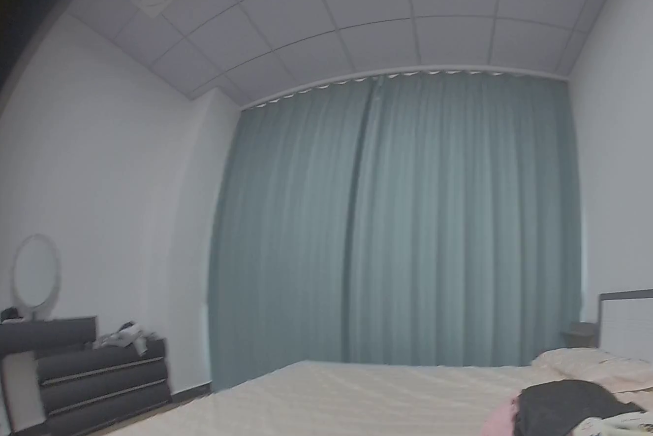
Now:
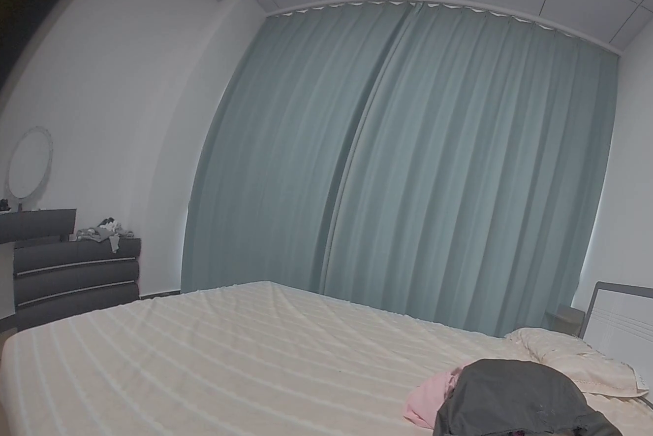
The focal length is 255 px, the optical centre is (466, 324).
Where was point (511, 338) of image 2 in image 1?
[537, 363]
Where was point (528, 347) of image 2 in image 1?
[555, 368]
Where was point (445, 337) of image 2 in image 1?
[482, 377]
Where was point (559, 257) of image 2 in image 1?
[560, 280]
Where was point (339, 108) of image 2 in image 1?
[333, 190]
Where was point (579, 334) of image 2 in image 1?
[596, 344]
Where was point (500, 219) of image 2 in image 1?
[500, 261]
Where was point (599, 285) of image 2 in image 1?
[602, 297]
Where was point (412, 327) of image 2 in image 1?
[451, 375]
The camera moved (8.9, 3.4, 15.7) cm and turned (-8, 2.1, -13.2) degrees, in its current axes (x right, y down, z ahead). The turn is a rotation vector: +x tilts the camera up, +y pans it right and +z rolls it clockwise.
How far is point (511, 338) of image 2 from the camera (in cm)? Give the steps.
Match in image 1: (537, 363)
Lens distortion: small
Without the rotation = (537, 363) rotated by (8, -2.1, 13.2) degrees = (520, 341)
Parallax in x = 520 - 511 = 9 px, too small to triangulate
Depth by eye ≈ 141.0 cm
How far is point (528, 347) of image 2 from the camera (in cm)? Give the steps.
Match in image 1: (555, 368)
Lens distortion: small
Without the rotation = (555, 368) rotated by (8, -2.1, 13.2) degrees = (535, 349)
Parallax in x = 535 - 528 = 7 px, too small to triangulate
Depth by eye ≈ 118.7 cm
